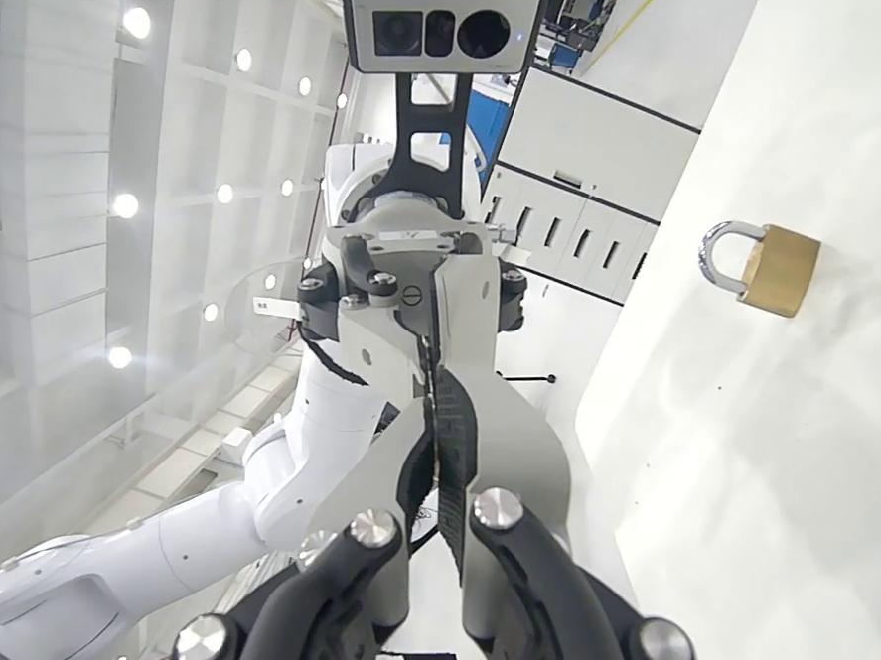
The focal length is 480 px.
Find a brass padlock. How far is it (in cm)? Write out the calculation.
Position in the image: (781, 263)
Edges: (743, 301), (768, 225)
Apparent size = sqrt((768 - 743)^2 + (301 - 225)^2) = 80 px
True size ≈ 4.4 cm
Depth = focal length * true size / apparent size = 480 * 4.4 / 80 = 26.4 cm
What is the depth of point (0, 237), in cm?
286.4
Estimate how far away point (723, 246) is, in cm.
35.9
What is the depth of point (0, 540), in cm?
346.5
